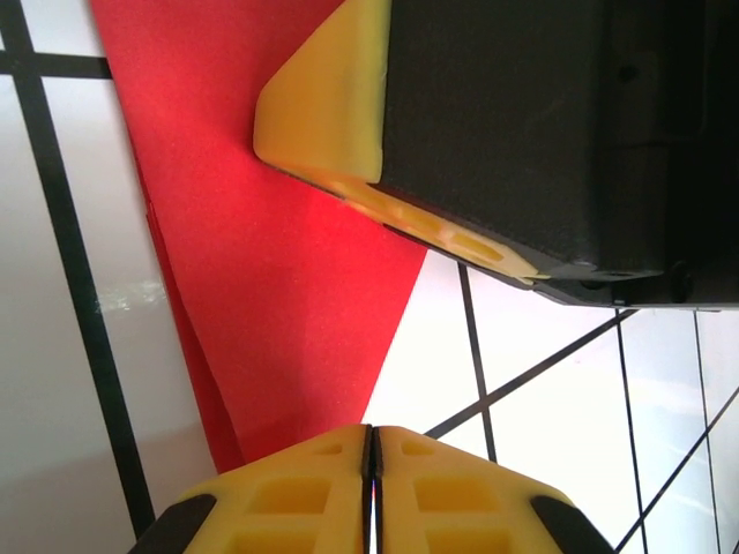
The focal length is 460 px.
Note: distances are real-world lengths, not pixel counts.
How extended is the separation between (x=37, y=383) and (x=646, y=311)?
24.8 cm

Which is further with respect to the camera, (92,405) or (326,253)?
(326,253)

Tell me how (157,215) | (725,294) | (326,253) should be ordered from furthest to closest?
(326,253), (157,215), (725,294)

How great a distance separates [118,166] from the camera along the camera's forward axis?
8.4 centimetres

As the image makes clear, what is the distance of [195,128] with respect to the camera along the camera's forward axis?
9.3 cm

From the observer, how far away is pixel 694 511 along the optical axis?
0.264 meters

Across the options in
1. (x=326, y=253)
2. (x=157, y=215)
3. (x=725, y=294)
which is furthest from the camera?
(x=326, y=253)

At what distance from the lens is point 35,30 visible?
0.077m

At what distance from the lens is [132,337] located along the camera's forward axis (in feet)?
0.279

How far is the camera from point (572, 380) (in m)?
0.182

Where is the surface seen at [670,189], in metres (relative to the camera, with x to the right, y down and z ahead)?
(0.047, -0.014, 0.070)

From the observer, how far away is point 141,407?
0.282ft

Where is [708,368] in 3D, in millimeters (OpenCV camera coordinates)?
(215, 56, 285)

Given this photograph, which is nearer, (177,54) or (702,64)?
(702,64)

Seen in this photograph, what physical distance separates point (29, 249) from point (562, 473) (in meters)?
0.186

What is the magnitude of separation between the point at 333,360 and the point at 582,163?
7.1cm

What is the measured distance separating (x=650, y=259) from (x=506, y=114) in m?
0.031

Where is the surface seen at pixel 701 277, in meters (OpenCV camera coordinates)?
(0.050, 0.000, 0.067)

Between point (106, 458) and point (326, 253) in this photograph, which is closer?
point (106, 458)

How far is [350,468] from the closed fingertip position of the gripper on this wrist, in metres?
0.023

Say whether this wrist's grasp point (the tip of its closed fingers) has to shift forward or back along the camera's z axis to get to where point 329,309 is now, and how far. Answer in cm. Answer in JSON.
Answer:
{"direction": "forward", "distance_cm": 1.8}

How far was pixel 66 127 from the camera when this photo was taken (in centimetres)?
7.9

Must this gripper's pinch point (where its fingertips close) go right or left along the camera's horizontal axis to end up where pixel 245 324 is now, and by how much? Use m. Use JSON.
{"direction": "left", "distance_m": 0.028}

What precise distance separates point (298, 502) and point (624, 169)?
7.3 cm

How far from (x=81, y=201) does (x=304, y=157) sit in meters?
0.040

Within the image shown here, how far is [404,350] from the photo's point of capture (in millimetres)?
127

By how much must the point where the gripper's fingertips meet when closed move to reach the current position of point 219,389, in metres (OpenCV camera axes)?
(-0.032, -0.011, 0.001)
